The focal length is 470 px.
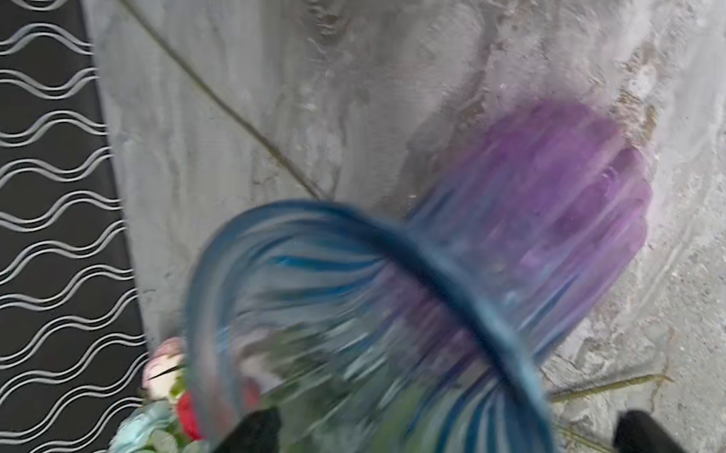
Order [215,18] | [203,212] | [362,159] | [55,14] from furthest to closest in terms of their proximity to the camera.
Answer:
[55,14] > [203,212] > [215,18] > [362,159]

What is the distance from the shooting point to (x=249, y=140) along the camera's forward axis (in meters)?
0.431

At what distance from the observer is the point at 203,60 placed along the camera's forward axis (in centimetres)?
43.7

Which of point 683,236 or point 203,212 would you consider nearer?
point 683,236

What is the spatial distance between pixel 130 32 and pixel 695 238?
0.507 meters

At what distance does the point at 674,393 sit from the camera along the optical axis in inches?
10.66

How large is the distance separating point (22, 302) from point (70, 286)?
4.3 centimetres

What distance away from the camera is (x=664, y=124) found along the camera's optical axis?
23.2 centimetres

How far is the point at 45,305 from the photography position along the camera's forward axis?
23.05 inches

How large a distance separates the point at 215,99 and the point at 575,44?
31.2 cm

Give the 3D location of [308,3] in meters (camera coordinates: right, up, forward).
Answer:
(-0.037, 0.156, 0.353)

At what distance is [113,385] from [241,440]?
0.639m

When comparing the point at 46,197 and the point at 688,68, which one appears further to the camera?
the point at 46,197

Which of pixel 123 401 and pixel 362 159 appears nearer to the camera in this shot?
pixel 362 159

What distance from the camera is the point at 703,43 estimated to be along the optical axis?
210 mm

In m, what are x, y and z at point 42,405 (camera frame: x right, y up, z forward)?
(-0.332, -0.176, 0.603)

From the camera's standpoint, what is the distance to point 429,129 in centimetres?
32.2

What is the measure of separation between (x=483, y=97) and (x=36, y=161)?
0.481 m

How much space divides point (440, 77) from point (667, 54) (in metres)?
0.138

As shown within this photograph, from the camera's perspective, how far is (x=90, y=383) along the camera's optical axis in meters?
0.636

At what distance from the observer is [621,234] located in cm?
25.8

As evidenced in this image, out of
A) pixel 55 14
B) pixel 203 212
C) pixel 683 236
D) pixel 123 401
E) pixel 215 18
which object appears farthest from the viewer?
pixel 123 401

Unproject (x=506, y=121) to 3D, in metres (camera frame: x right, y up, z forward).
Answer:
(0.092, 0.063, 0.287)
